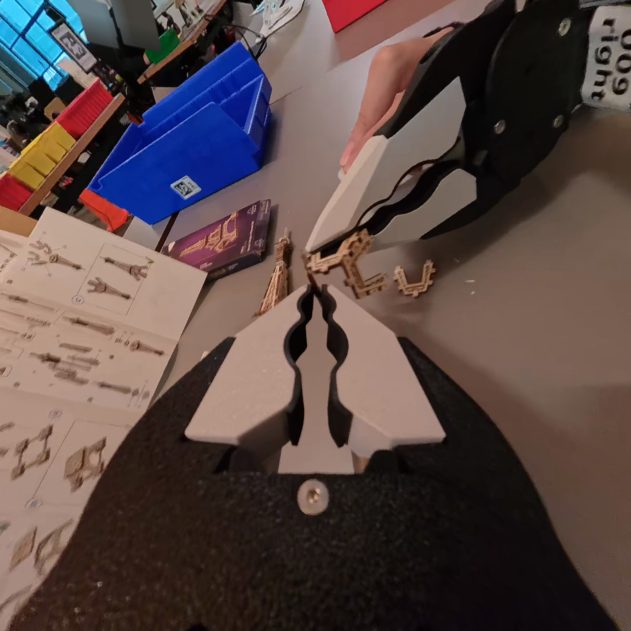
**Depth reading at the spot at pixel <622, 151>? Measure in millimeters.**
approximately 181 millimeters

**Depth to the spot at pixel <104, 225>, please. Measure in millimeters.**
approximately 3079 millimeters

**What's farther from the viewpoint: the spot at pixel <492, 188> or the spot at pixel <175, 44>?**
the spot at pixel <175, 44>

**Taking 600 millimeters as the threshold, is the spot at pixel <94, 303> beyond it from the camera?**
nope

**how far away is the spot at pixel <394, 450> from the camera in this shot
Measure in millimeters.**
approximately 63 millimeters

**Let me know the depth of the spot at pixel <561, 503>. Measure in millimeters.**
approximately 122 millimeters

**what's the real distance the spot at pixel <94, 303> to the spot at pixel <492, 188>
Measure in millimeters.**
approximately 365 millimeters

